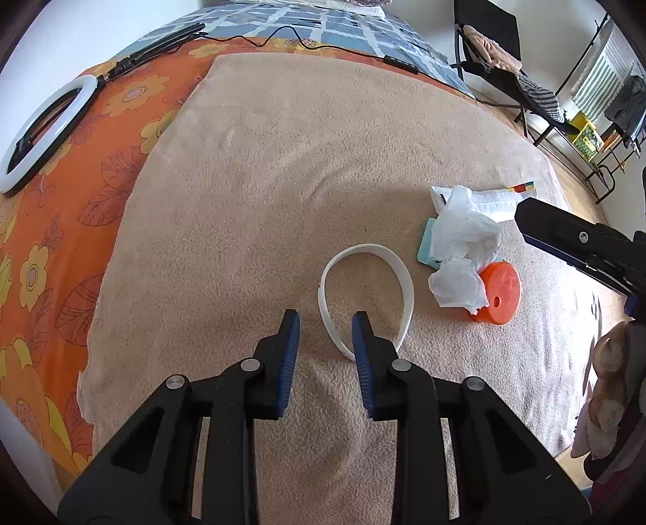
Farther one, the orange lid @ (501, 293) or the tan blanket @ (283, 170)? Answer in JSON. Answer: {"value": "tan blanket"}
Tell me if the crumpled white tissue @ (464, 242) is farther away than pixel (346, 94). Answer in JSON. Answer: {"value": false}
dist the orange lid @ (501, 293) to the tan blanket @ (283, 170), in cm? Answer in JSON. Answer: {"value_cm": 17.4}
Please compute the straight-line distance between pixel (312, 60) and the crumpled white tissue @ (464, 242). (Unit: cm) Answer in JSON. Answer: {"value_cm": 28.7}
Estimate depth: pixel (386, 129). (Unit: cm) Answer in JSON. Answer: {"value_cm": 21.4}
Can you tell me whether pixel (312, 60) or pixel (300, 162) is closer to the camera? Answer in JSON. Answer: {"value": "pixel (300, 162)"}
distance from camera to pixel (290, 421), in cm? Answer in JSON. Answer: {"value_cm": 10.7}
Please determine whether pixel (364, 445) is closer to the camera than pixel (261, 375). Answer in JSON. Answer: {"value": false}
